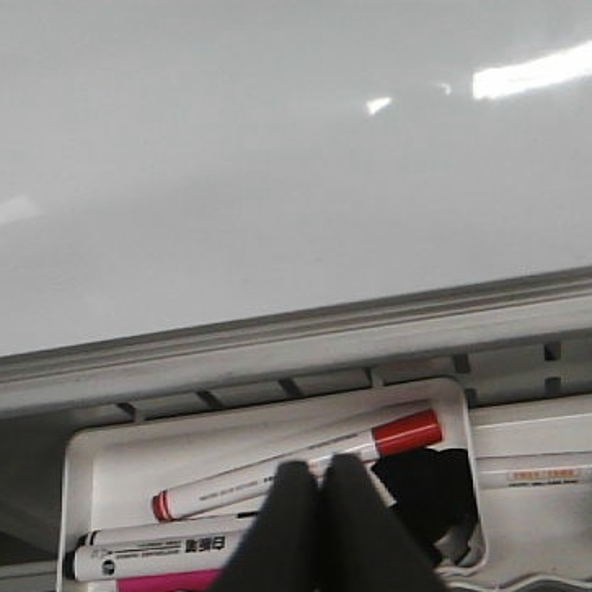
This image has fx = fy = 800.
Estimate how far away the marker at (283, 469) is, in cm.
37.7
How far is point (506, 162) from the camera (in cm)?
21.3
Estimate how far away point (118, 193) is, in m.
0.231
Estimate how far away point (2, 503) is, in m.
0.484
